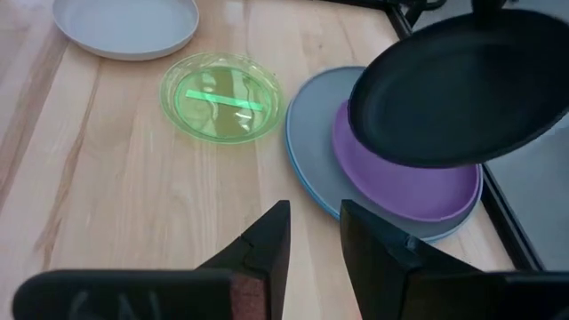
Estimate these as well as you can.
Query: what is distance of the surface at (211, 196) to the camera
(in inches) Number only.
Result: 12.0
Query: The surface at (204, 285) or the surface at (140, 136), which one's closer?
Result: surface at (204, 285)
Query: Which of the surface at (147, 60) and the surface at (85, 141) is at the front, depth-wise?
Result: surface at (85, 141)
